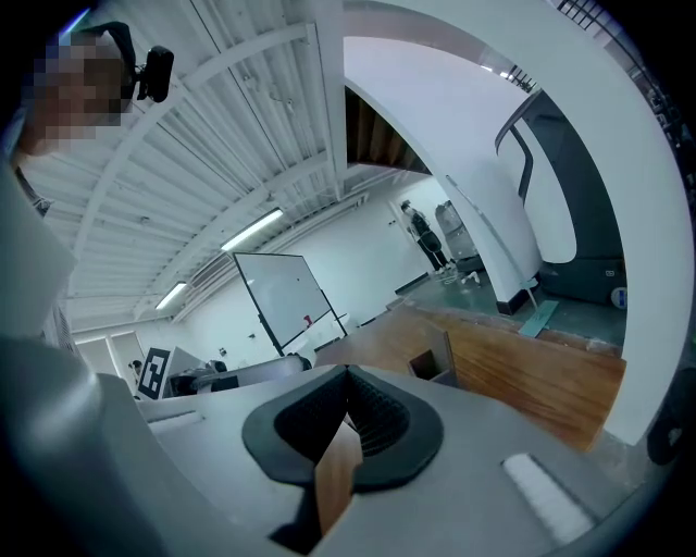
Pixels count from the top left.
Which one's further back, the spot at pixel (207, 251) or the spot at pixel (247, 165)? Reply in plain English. The spot at pixel (207, 251) sits farther back.
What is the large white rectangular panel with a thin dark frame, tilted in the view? It is a whiteboard.
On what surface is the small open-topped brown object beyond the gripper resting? It is resting on the brown wooden surface.
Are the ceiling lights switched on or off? Switched on
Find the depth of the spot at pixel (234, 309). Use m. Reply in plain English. 3.6 meters from the camera.
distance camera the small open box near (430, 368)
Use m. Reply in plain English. Maybe 0.3 meters.
